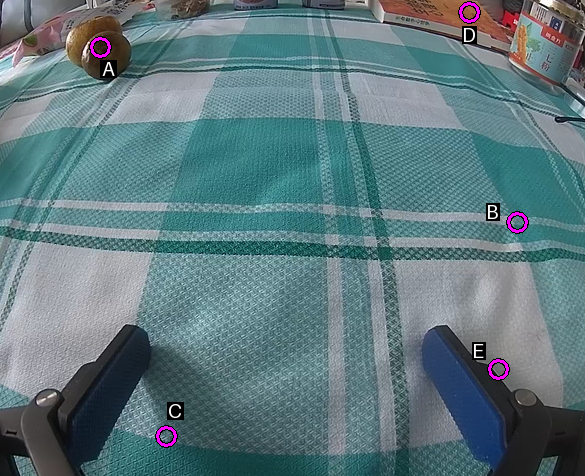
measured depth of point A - 20.8 cm
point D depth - 35.2 cm
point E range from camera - 10.0 cm
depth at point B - 14.3 cm
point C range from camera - 8.6 cm
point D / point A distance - 50.4 cm
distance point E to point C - 12.4 cm
